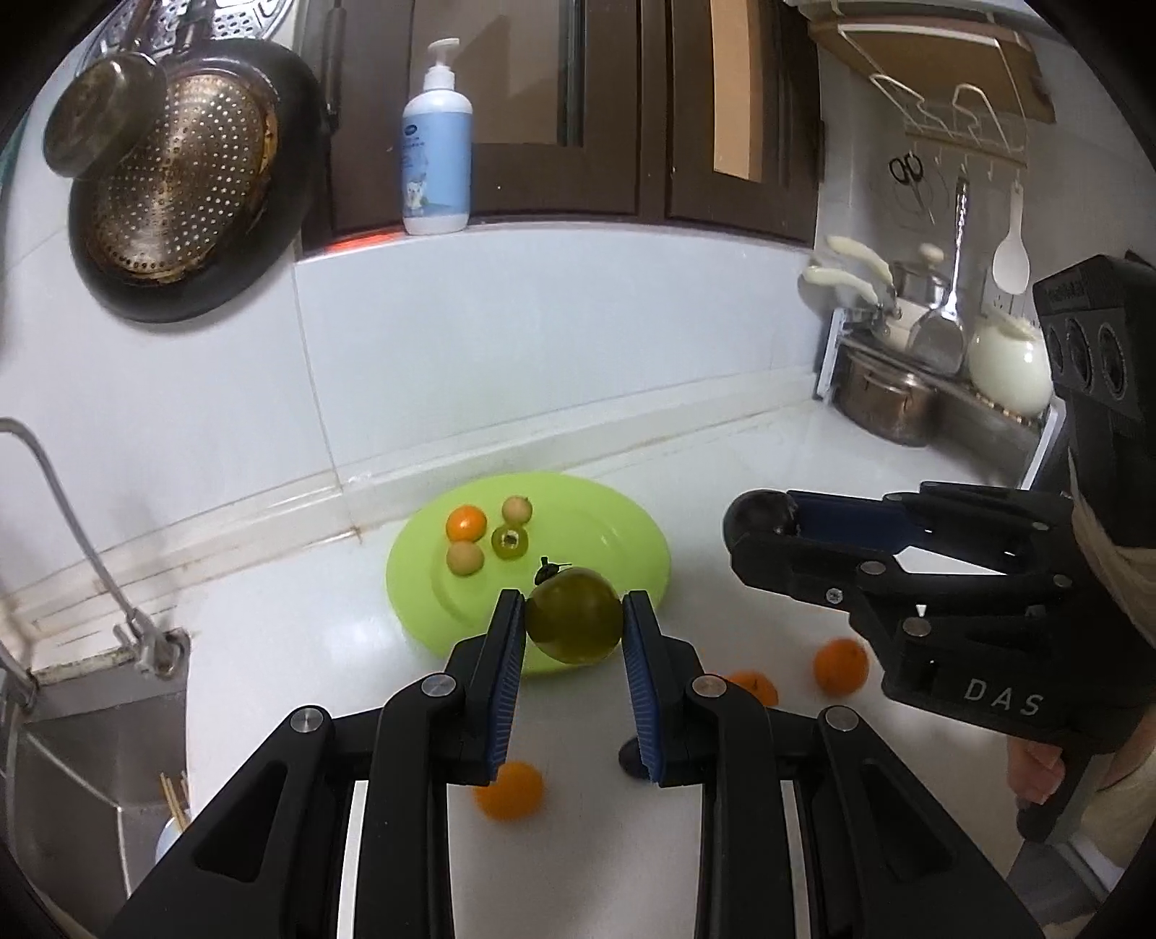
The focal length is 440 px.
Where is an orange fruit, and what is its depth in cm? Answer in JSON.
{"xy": [515, 794], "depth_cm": 18.2}
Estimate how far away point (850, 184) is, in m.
0.493
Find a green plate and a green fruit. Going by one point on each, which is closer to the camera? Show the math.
Green plate: pixel (584, 523), depth ≈ 38.7 cm
Green fruit: pixel (576, 607), depth ≈ 11.3 cm
Comparison: 11.3 < 38.7
Closer to the camera: green fruit
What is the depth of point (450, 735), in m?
0.071
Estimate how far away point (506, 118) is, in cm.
33.2
